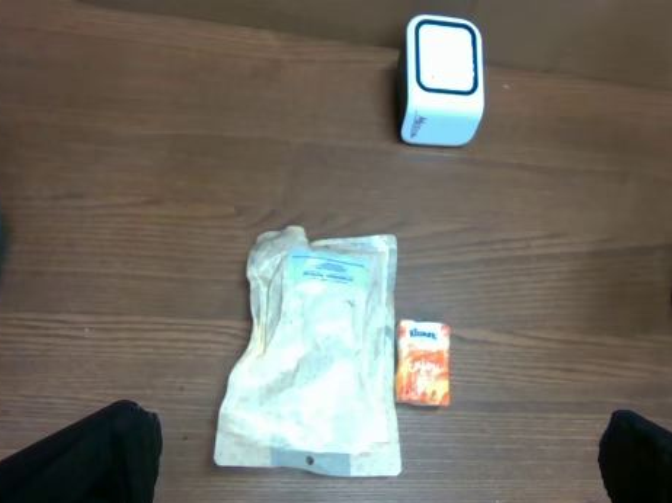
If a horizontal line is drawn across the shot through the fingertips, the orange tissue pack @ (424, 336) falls above it.
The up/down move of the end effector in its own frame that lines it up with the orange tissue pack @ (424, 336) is 18.5 cm down.
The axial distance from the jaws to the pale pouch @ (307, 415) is 23.2 cm.
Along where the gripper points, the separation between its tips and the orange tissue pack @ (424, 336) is 29.8 cm.
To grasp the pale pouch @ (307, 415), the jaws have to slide left.
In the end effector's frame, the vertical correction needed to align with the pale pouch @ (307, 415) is 22.0 cm down.
